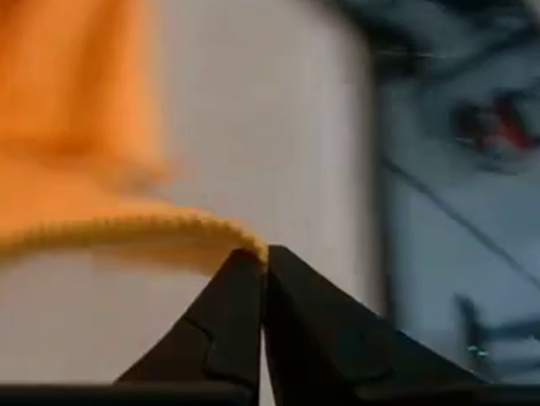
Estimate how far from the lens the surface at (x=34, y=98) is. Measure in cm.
25.8 centimetres
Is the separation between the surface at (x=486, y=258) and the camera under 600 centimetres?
yep
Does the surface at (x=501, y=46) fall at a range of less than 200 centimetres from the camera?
nope
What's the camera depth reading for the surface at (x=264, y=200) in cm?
39.5 centimetres
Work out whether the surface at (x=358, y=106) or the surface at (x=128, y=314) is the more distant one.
the surface at (x=358, y=106)
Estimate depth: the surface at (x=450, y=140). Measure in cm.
329.6 centimetres
